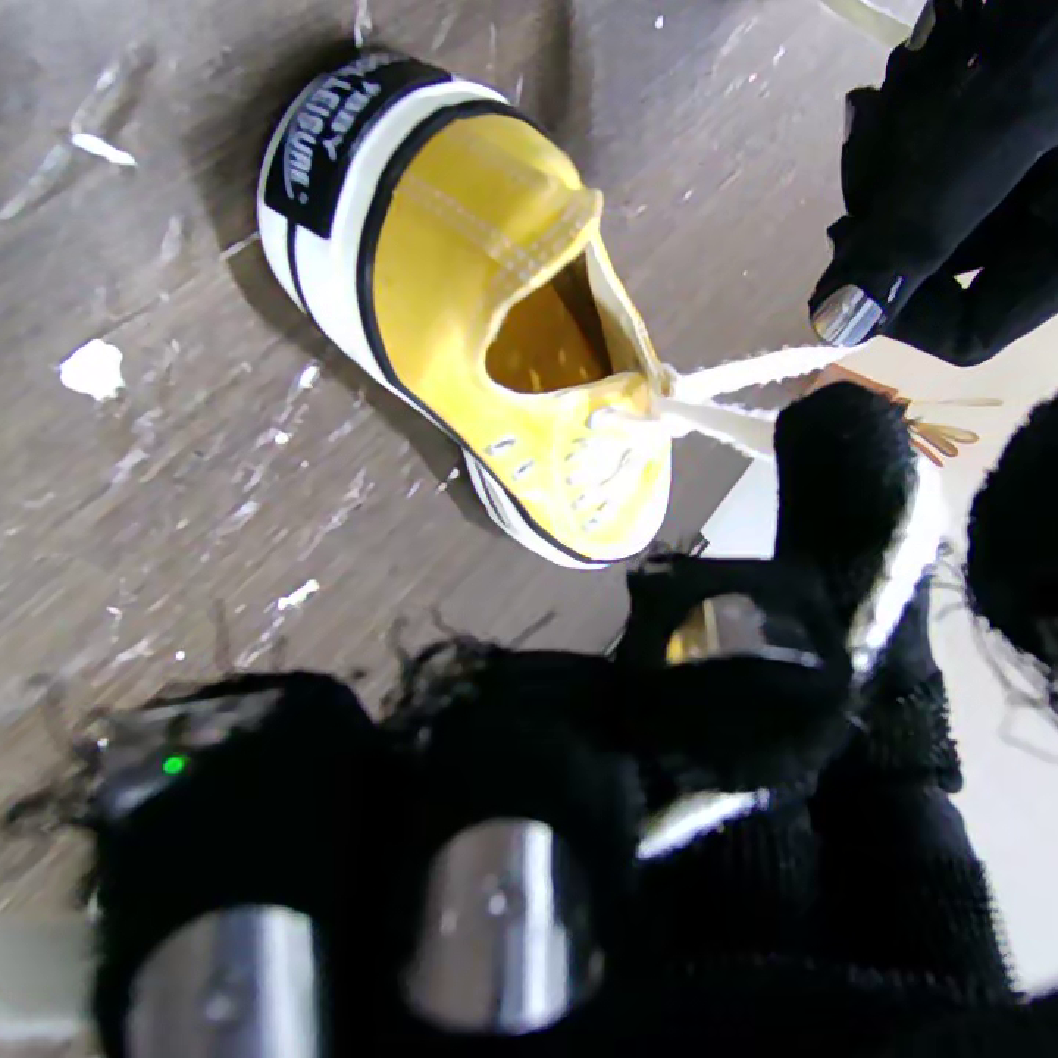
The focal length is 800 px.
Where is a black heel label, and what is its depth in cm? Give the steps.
Pixel: (350, 97)
Edge pixels: (279, 212), (400, 56)
Size in the image = √((400 - 279)² + (212 - 56)²) = 197 px
Physical size ≈ 4.3 cm
Depth = focal length × physical size / size in the image = 800 × 4.3 / 197 = 17.5 cm
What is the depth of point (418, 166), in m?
0.163
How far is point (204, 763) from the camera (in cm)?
6.9
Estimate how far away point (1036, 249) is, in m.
0.207
